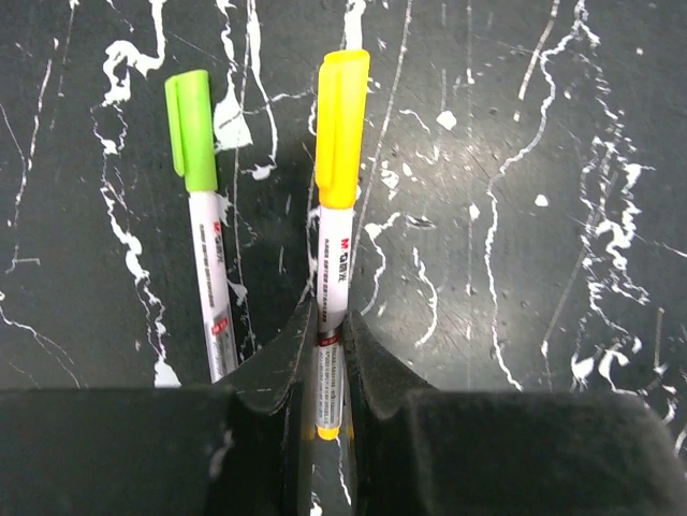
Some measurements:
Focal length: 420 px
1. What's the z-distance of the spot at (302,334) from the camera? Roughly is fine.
Roughly 11cm from the viewpoint.
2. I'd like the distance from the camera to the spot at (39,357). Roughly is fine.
I'd estimate 17cm.
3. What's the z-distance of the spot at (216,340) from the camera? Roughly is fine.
16cm.
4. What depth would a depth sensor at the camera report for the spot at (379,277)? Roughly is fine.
Around 17cm.
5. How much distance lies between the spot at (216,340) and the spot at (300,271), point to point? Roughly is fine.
Roughly 4cm.
